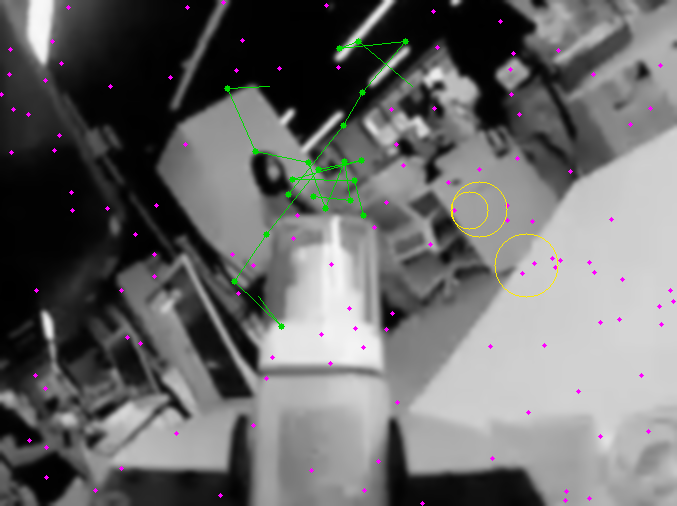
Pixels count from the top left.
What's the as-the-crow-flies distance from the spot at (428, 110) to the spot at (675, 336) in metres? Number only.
4.77
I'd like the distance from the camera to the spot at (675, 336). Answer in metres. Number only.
0.45
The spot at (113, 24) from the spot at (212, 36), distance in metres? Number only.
1.08
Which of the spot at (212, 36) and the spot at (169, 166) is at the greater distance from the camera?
spot at (169, 166)
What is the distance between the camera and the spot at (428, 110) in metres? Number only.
4.96
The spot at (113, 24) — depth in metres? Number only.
2.92
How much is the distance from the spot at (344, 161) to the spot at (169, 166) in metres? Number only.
1.81
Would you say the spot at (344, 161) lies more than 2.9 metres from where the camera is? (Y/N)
Y.
